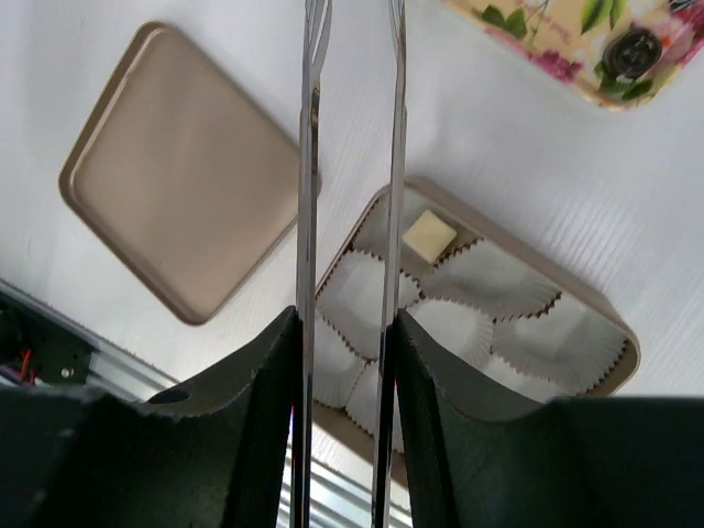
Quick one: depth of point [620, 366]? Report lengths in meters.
0.261 meters
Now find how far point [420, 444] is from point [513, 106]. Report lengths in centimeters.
25.5 centimeters
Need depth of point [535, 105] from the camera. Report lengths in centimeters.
27.3 centimeters
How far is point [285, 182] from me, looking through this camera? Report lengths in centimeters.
33.1 centimeters
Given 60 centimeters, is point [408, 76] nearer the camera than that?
Yes
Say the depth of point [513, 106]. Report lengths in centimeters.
27.7 centimeters
